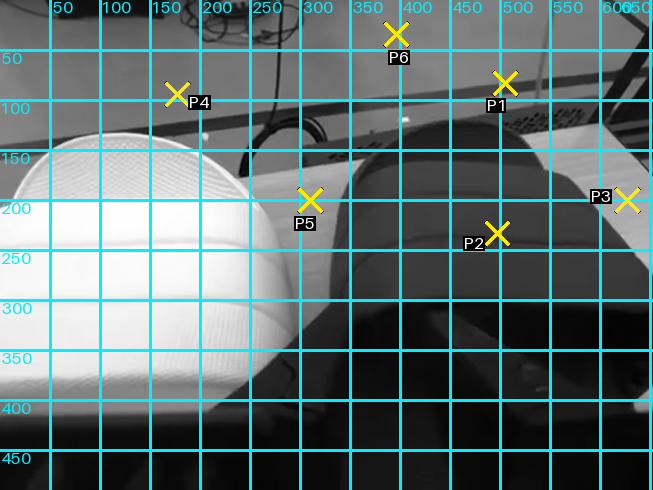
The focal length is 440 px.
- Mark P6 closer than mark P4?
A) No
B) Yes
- A) No
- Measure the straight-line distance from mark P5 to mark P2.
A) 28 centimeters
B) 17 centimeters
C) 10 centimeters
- C) 10 centimeters
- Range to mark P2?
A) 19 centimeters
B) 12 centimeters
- B) 12 centimeters
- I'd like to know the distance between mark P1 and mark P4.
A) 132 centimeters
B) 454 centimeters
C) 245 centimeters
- A) 132 centimeters
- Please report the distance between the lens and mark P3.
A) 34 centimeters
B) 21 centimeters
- B) 21 centimeters
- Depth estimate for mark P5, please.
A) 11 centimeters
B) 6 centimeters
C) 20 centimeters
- C) 20 centimeters
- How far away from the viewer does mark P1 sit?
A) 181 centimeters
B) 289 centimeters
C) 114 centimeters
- A) 181 centimeters
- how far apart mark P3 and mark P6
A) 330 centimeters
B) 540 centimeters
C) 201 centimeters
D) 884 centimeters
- C) 201 centimeters
